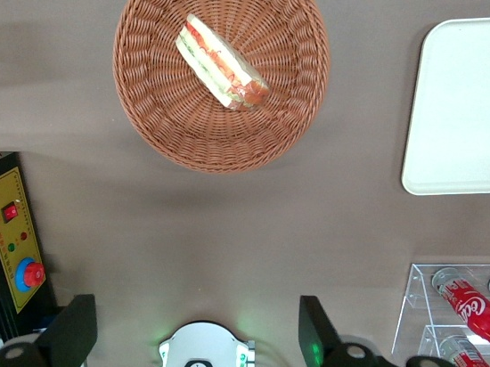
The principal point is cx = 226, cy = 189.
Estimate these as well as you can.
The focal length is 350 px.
1. With axes x right, y down, z forward, give the vector in m that goes from the camera to the sandwich.
(-0.007, -0.154, 0.419)
